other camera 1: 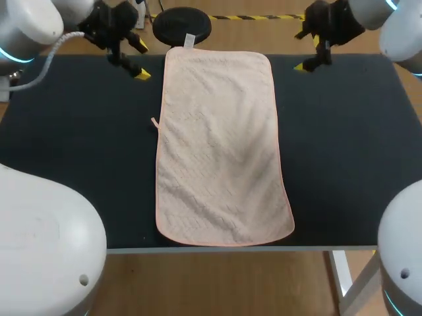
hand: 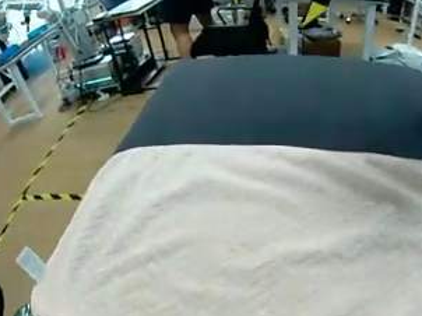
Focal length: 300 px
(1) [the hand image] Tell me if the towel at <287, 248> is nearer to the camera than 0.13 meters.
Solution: no
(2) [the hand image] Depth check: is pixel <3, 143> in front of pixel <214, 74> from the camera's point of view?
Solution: no
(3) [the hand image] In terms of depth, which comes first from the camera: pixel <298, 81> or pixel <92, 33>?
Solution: pixel <298, 81>
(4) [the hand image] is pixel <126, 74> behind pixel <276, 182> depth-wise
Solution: yes
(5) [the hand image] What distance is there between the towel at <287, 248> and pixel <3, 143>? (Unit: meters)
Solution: 2.90 meters
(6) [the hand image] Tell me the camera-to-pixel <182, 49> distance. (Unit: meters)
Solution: 2.03 meters
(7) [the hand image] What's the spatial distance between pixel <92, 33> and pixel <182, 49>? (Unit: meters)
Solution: 1.12 meters
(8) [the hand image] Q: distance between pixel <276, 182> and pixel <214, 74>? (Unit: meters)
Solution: 0.38 meters
